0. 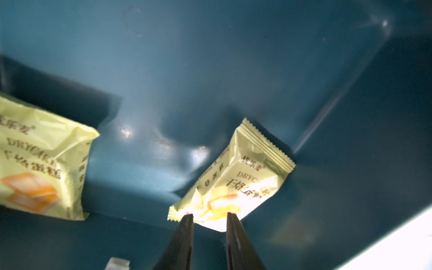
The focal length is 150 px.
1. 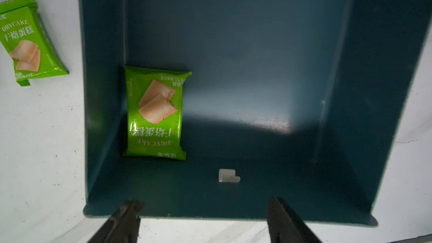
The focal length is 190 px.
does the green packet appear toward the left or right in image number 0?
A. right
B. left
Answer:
B.
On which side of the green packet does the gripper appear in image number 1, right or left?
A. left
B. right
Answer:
B.
